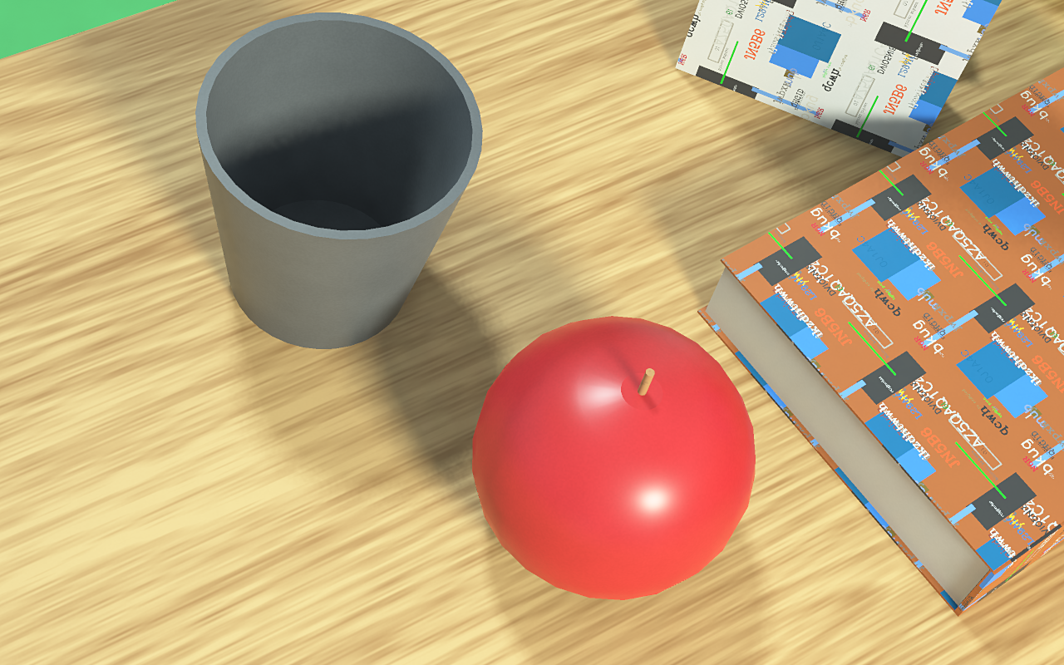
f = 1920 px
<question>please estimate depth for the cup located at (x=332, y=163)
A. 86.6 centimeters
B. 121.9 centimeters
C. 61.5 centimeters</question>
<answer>C. 61.5 centimeters</answer>
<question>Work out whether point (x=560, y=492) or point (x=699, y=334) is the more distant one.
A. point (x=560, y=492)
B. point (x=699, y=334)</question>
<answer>B. point (x=699, y=334)</answer>
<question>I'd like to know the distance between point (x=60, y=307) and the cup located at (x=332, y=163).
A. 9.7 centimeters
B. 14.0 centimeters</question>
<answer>A. 9.7 centimeters</answer>
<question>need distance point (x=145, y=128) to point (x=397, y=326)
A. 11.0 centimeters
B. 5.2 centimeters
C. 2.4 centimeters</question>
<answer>A. 11.0 centimeters</answer>
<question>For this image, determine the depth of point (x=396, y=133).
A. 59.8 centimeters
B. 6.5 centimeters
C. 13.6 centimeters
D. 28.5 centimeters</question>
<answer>A. 59.8 centimeters</answer>
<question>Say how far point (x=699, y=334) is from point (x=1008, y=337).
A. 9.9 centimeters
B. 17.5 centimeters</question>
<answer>A. 9.9 centimeters</answer>
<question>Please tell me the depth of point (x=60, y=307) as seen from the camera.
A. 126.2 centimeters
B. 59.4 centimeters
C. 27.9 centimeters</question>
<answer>B. 59.4 centimeters</answer>
